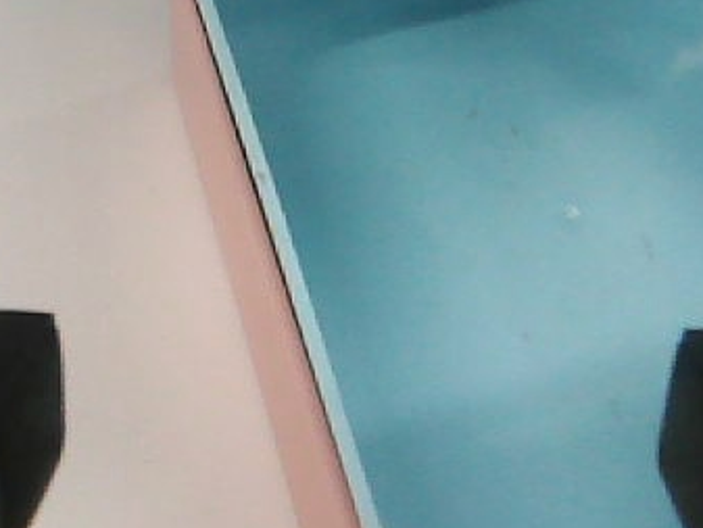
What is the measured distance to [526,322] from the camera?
392mm

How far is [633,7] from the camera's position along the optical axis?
45.5cm

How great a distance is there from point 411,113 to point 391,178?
0.032 meters

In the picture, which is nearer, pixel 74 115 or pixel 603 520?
pixel 603 520

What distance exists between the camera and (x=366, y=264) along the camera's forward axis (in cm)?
39.7

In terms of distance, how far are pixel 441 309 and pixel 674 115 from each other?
0.449 ft

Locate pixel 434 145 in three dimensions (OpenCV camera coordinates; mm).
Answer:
(34, -49, 419)

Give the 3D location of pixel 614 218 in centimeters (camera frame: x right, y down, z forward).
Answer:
(10.5, -1.8, 41.2)

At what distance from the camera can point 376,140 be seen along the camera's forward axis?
1.371ft

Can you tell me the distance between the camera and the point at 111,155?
1.391 feet

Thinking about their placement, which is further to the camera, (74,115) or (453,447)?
(74,115)

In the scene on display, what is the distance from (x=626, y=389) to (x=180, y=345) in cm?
16.5

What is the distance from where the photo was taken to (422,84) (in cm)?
43.0

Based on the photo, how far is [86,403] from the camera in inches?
14.66

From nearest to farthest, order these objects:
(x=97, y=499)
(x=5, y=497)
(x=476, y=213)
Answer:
(x=5, y=497) < (x=97, y=499) < (x=476, y=213)

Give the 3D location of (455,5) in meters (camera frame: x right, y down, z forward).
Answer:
(0.046, -0.114, 0.446)

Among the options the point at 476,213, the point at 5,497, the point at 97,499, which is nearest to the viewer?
the point at 5,497

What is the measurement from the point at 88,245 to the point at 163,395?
68mm

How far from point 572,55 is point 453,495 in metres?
0.196

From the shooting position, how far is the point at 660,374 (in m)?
0.385

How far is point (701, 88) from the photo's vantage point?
0.440 m

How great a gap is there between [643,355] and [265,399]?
5.53 inches

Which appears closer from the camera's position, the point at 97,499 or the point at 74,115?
the point at 97,499
